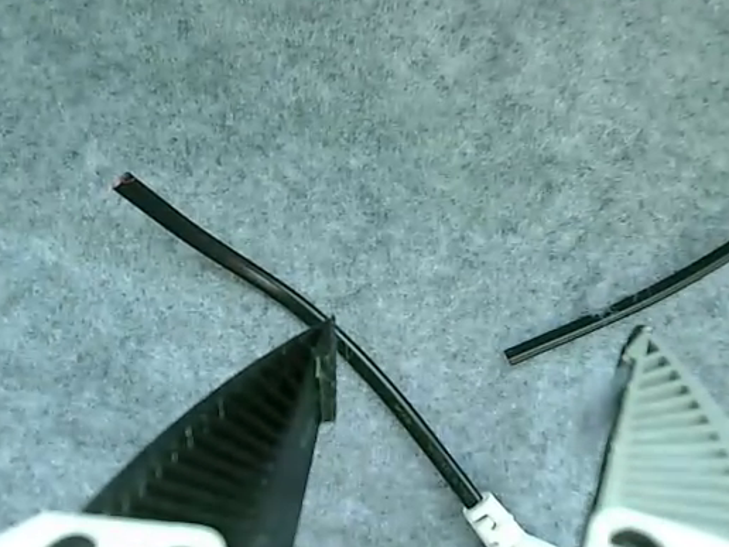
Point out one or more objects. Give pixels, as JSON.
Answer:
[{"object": "thin black cable", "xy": [235, 266]}]

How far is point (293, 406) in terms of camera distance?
0.109 m

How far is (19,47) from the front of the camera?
0.172 metres

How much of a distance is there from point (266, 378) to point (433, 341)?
0.233 feet

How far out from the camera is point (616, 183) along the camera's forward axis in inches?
6.58

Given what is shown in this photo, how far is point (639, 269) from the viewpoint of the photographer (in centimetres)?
16.9

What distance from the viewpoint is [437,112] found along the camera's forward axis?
0.549ft

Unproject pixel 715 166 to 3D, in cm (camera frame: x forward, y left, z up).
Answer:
(16.5, -9.2, 2.8)

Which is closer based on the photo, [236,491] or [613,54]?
[236,491]

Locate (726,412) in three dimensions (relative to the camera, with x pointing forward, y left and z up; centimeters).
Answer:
(17.2, -9.7, -3.7)

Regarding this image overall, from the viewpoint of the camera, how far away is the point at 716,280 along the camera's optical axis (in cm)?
16.9

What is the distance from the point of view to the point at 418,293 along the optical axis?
17.3 cm

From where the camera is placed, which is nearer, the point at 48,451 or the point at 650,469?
the point at 650,469

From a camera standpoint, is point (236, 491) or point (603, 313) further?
point (603, 313)

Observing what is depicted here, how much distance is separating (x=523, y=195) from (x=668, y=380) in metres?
0.074

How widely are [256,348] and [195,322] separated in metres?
0.018

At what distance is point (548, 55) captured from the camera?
6.48 inches

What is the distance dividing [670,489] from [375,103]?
118 mm
